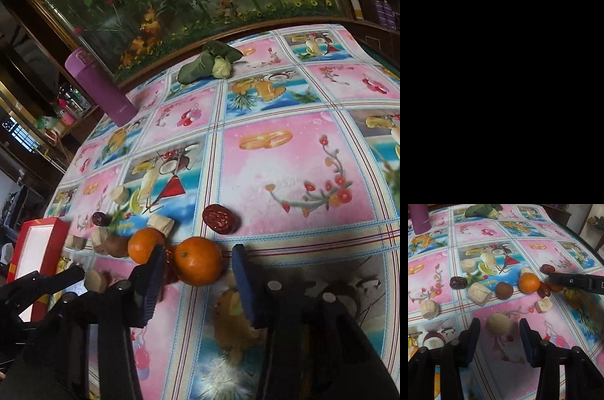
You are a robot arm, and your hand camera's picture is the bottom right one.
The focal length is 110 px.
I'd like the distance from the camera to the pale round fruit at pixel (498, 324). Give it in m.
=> approximately 0.123 m
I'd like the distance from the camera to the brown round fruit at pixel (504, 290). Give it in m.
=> approximately 0.147 m
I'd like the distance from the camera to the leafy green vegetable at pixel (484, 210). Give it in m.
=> approximately 0.321 m
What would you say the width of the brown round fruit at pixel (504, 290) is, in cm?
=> approximately 2.5 cm
